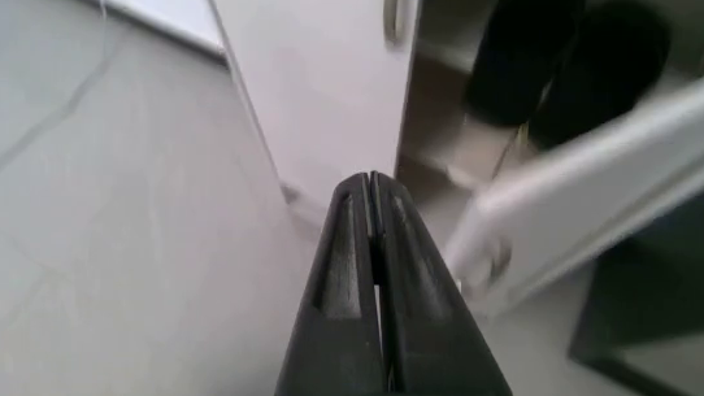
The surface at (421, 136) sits 0.682 metres from the camera.
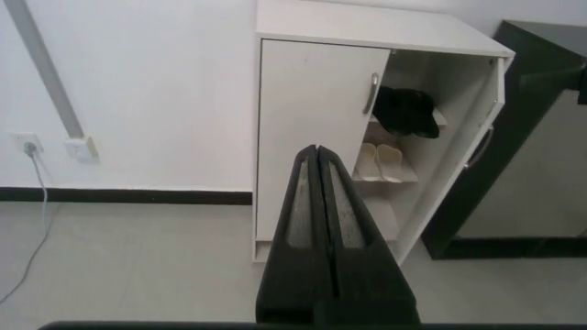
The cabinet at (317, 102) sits 0.608 metres from the camera.
